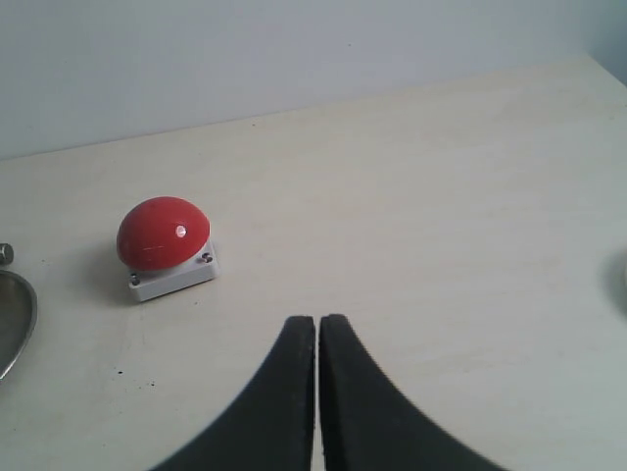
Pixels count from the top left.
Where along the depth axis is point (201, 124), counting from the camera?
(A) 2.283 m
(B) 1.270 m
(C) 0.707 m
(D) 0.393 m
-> C
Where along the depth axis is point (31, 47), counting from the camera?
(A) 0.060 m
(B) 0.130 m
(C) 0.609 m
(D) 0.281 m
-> C
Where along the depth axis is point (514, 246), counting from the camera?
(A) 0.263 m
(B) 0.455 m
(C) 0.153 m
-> B
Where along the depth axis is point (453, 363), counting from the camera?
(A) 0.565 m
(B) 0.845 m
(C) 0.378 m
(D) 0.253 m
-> C
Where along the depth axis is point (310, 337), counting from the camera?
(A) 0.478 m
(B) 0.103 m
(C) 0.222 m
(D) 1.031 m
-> B
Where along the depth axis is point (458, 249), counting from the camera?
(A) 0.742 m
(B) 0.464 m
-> B
